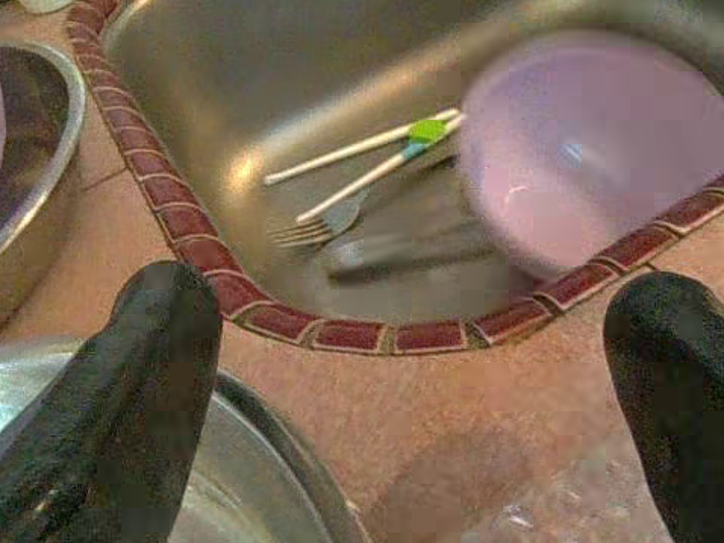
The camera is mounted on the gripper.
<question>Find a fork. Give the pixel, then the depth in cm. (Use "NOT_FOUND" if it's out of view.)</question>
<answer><335, 214>, 41 cm</answer>
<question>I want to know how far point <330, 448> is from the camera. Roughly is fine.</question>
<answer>14 cm</answer>
